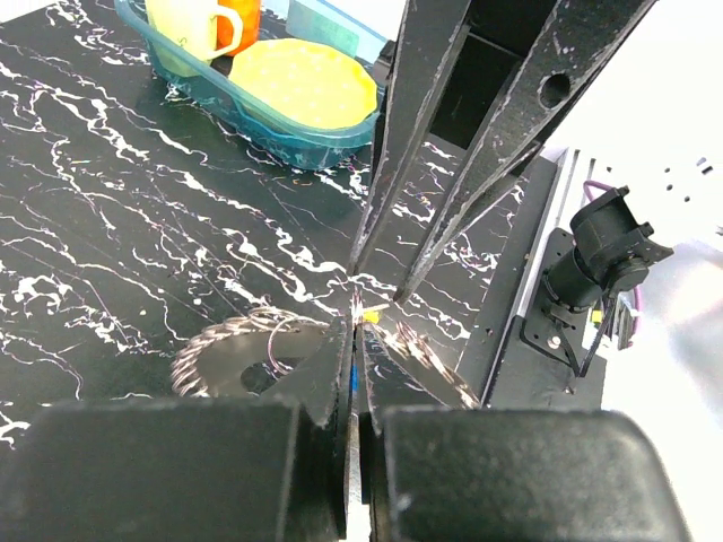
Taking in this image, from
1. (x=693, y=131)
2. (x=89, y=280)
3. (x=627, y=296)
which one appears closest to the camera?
(x=89, y=280)

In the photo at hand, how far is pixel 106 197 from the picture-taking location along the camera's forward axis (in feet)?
1.519

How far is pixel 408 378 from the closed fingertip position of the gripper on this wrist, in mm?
57

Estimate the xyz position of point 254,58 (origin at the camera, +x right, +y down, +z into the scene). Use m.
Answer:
(-0.147, -0.295, 0.594)

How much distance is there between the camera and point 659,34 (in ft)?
1.895

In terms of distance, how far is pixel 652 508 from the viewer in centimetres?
3.0

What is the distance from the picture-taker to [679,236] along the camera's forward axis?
399 millimetres

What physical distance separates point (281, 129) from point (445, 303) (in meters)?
0.272

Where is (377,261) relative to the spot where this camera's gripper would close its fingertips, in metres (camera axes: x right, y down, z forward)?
(0.019, -0.035, 0.358)

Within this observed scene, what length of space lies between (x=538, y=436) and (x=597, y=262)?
1.539 ft

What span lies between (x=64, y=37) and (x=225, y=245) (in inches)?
15.33

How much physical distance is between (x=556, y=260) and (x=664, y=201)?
177 mm

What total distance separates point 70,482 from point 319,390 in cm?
5.9

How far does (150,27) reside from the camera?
49.7 cm

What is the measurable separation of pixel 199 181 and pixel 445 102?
1.316 feet

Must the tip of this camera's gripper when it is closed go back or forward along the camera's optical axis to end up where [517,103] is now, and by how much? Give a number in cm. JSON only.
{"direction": "back", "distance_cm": 2.0}

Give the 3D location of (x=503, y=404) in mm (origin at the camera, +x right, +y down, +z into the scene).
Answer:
(143, 132, 448)

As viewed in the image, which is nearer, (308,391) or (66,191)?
(308,391)

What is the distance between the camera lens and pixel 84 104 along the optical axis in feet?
1.713

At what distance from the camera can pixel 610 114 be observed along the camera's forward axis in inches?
26.66

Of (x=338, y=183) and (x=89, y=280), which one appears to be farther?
(x=338, y=183)

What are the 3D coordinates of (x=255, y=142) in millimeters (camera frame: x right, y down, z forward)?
(-136, -168, 559)

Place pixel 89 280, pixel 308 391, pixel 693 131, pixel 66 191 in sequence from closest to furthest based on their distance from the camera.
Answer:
1. pixel 308 391
2. pixel 89 280
3. pixel 66 191
4. pixel 693 131

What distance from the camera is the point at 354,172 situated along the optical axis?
1.888 ft

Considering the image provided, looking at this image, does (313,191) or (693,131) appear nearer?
(313,191)

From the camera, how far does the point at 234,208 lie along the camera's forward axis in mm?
497

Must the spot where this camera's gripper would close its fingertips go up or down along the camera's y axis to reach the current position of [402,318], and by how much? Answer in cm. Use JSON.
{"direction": "down", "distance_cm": 2.8}
